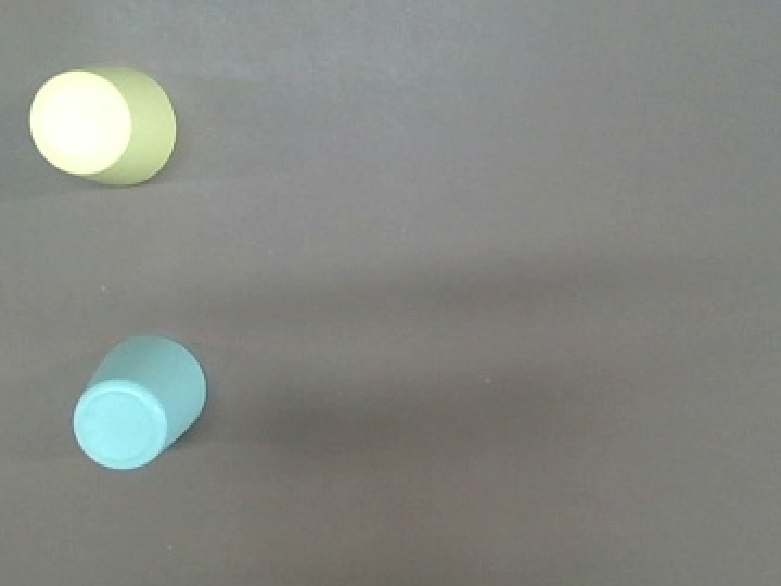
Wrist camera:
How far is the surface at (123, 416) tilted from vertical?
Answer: 89°
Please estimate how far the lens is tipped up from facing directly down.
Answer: 10°
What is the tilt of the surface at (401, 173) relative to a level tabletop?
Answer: 0°
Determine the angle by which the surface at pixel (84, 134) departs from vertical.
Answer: 86°
